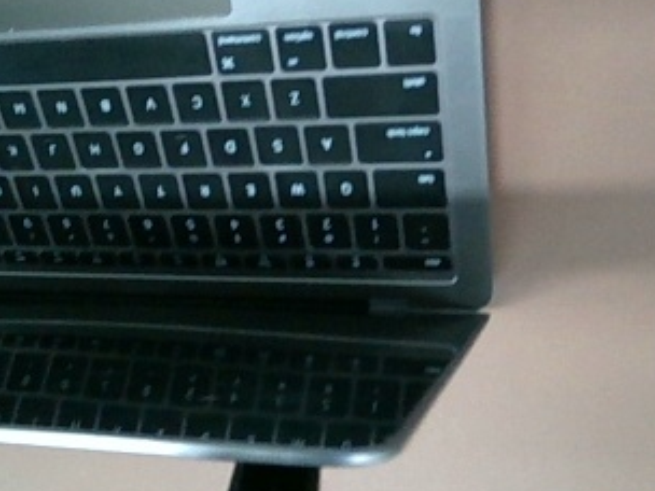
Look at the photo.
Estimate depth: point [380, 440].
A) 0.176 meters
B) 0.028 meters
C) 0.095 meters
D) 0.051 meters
A) 0.176 meters
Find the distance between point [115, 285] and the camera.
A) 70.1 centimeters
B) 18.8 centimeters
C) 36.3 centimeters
C) 36.3 centimeters
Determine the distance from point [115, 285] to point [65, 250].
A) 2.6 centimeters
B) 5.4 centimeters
A) 2.6 centimeters
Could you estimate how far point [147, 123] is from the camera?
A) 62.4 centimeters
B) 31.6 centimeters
B) 31.6 centimeters
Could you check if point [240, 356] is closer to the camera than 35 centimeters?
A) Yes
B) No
A) Yes
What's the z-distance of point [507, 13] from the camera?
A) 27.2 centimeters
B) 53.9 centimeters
A) 27.2 centimeters
